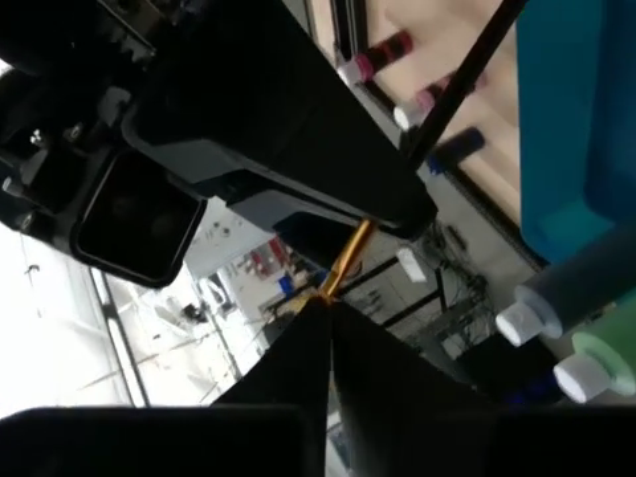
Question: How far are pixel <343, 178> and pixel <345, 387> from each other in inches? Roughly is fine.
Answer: 2

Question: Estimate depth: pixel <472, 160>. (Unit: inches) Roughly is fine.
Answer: 23

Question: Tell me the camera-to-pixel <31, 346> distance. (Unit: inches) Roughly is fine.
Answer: 116

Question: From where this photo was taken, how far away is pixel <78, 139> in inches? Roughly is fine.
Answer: 6

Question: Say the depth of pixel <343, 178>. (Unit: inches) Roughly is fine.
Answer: 4

